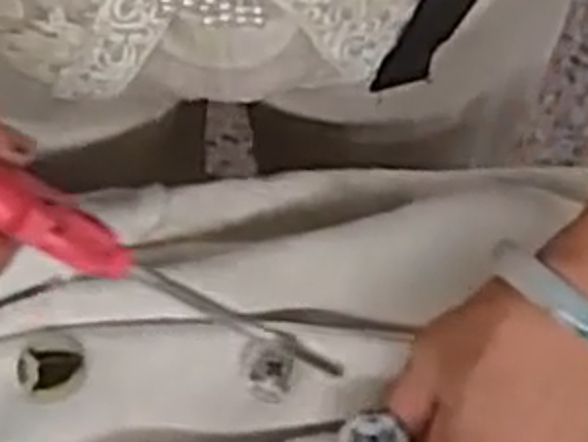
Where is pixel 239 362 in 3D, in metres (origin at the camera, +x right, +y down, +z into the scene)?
(-0.022, 0.055, 0.501)

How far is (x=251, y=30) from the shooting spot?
0.443 m

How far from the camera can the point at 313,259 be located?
0.524 meters

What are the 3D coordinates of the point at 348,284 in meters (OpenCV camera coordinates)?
(0.022, 0.026, 0.523)

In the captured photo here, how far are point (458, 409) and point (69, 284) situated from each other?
0.171m

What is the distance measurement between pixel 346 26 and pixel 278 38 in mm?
25

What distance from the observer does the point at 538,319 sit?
432 millimetres

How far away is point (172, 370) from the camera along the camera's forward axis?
0.501 metres

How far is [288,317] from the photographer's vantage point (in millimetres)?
506

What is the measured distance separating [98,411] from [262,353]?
0.068 meters

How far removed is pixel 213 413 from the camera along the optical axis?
498mm

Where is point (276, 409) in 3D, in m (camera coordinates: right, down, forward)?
(-0.007, 0.073, 0.497)

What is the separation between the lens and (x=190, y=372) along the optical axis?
501mm

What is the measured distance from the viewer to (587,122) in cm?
133.3

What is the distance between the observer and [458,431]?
0.433 metres
